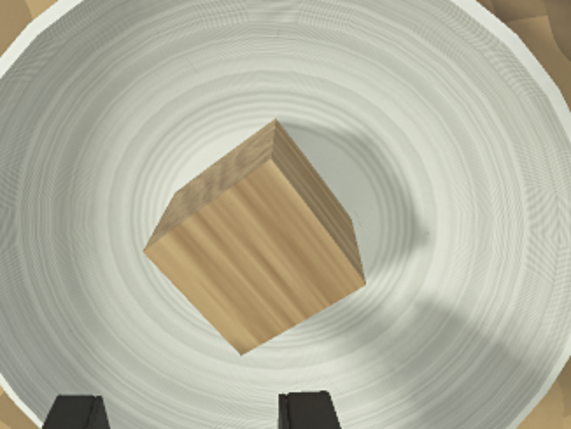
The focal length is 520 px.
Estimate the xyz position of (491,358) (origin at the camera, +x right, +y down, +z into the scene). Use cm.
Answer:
(6.2, 4.1, 14.4)

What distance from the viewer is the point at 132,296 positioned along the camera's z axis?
0.164 metres

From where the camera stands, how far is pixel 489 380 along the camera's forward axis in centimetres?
14.3

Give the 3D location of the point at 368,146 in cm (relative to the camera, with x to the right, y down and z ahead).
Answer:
(2.4, -2.0, 14.7)

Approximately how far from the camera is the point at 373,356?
169mm

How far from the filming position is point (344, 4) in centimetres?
10.9

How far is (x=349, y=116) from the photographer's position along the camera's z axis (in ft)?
0.471

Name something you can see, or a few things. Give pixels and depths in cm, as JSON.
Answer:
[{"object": "block", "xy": [258, 240], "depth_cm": 11.8}, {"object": "bowl", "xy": [382, 133], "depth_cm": 14.5}]

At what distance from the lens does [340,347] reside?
0.173 m

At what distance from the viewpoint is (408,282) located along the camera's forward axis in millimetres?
163

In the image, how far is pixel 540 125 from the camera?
0.106m

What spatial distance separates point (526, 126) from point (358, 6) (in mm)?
46
